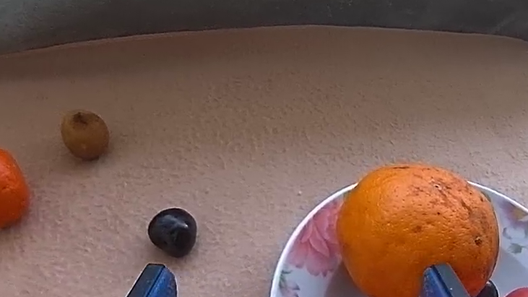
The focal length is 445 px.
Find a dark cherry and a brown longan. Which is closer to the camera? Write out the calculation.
Dark cherry: at (172, 231), depth ~ 20.4 cm
Brown longan: at (85, 134), depth ~ 22.8 cm
Depths: 20.4 < 22.8
Closer: dark cherry
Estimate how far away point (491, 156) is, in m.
0.31
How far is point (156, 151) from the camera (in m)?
0.25
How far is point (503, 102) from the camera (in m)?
0.37
